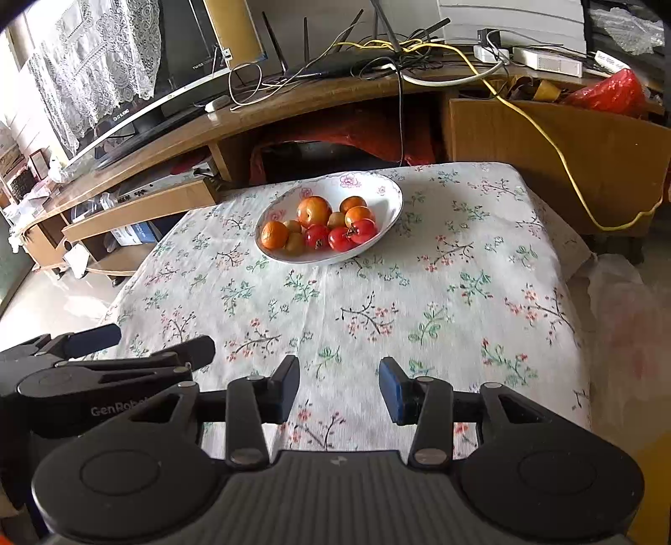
- Depth of the surface at (x=122, y=250) from the viewer?
Options: 43 centimetres | 85 centimetres
- 85 centimetres
- Depth of the surface at (x=374, y=273) from the viewer?
Options: 32 centimetres | 60 centimetres
- 32 centimetres
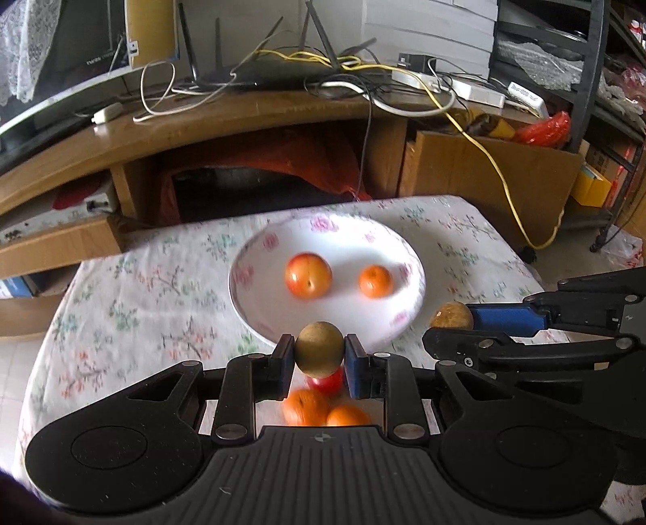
- Depth of the surface at (x=316, y=258) from the viewer?
Options: 13 centimetres | 6 centimetres | 28 centimetres | 58 centimetres
- 28 centimetres
- Depth of the surface at (x=515, y=267) from the viewer?
Options: 32 centimetres | 46 centimetres
- 32 centimetres
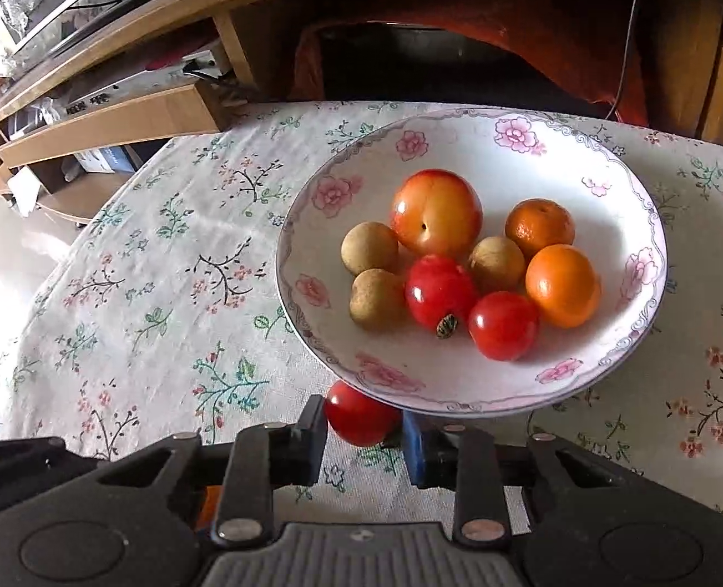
- Depth of the surface at (x=368, y=514) from the viewer?
Options: 9 centimetres | 6 centimetres | 25 centimetres | 15 centimetres
- 15 centimetres
- Depth of the surface at (x=694, y=260) from the viewer?
Options: 17 centimetres | 11 centimetres
- 17 centimetres
